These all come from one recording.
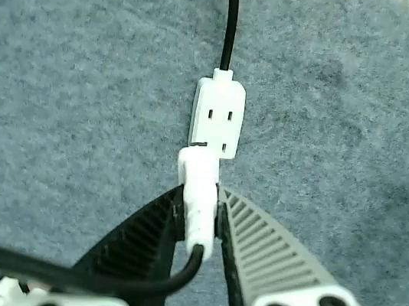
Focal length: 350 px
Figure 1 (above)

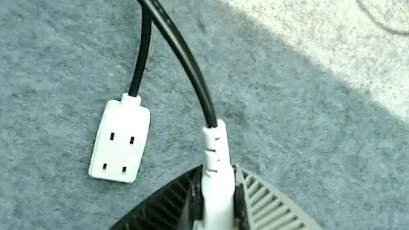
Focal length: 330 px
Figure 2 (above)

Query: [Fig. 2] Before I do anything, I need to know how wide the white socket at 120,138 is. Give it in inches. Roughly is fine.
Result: ~1 inch
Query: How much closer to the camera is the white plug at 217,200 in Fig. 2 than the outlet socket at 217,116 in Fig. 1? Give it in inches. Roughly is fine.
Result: 4 inches
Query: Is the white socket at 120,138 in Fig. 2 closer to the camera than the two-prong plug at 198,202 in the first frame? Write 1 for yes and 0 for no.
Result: 0
